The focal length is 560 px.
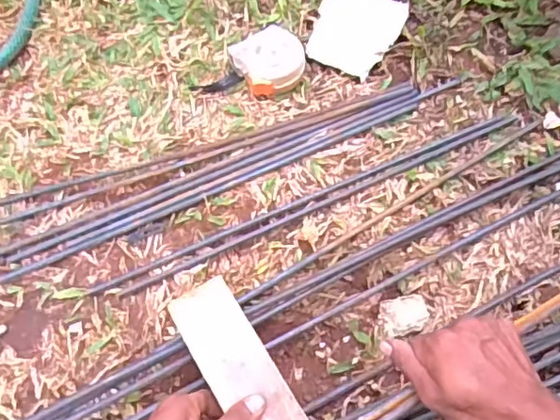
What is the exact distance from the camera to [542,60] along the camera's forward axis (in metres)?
0.712

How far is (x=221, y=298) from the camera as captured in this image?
1.640 ft

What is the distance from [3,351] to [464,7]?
0.686m

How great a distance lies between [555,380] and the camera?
1.918 ft

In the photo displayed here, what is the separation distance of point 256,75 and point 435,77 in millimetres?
221

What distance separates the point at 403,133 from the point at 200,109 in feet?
0.815

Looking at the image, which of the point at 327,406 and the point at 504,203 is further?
the point at 504,203

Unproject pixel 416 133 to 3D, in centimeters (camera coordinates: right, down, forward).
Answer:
(16.3, -9.2, 67.0)

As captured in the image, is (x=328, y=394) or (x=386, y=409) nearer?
(x=386, y=409)

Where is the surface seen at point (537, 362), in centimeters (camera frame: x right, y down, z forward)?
(27.5, 16.2, 60.0)

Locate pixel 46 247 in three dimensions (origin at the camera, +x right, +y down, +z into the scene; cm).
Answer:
(-26.0, 4.1, 62.3)

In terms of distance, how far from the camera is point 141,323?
1.888ft

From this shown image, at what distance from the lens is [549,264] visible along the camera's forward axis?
633 mm

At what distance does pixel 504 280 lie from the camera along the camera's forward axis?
2.009ft

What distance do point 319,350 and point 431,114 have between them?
1.035 feet

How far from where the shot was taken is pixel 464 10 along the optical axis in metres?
0.732

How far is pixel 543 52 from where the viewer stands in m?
0.717

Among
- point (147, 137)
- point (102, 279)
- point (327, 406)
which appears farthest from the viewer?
point (147, 137)

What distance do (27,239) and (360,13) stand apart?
493 mm

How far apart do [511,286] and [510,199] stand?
103 mm

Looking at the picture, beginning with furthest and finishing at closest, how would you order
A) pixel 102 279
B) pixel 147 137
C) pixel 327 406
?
pixel 147 137
pixel 102 279
pixel 327 406

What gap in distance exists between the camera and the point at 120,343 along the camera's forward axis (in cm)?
56.6
